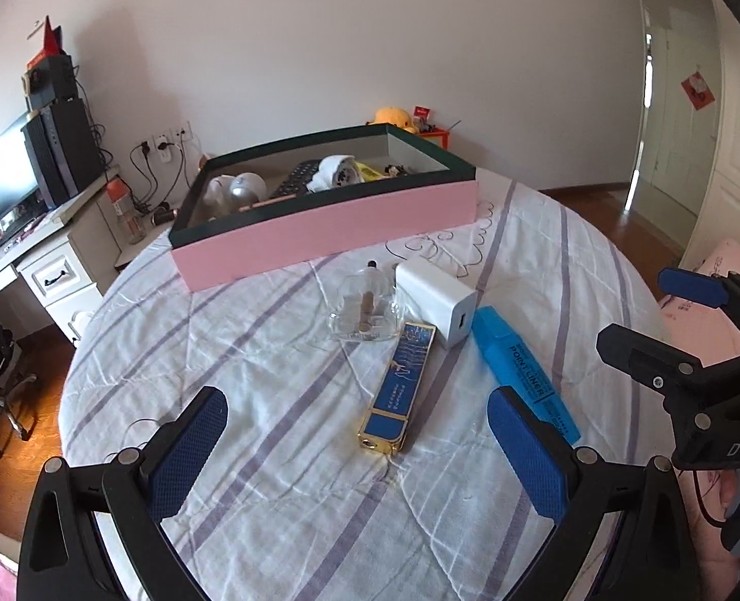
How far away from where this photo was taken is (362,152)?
1.455 ft

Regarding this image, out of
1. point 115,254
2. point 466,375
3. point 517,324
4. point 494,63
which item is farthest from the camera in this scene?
point 494,63

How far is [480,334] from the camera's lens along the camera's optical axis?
0.186 m

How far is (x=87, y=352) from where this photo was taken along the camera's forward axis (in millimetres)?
193

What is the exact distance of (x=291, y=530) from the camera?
11.1 cm

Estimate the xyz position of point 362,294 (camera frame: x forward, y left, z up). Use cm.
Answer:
(22.5, 0.5, 0.4)

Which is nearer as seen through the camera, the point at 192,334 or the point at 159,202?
the point at 192,334

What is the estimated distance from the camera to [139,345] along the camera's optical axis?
19.8cm

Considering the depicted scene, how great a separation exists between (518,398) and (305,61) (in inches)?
54.58

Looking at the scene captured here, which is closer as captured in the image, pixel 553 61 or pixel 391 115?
pixel 391 115

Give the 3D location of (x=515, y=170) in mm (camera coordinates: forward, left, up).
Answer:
(1693, -915, 805)

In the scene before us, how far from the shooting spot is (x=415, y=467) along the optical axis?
13.4 centimetres

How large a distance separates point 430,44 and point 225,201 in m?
1.399

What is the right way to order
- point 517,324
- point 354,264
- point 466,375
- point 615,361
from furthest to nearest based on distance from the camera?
1. point 354,264
2. point 517,324
3. point 466,375
4. point 615,361

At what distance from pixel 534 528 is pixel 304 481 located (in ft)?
0.369

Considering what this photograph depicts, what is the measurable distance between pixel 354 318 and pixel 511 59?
1.841 metres

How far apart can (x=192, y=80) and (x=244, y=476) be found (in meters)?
1.370

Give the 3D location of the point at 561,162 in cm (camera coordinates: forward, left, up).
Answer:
(176.8, -136.7, 96.7)

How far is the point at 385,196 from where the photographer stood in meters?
0.253

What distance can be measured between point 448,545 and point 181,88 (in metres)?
1.451

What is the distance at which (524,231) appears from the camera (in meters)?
0.279

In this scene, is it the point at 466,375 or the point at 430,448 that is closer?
the point at 430,448

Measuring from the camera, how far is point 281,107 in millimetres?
1091
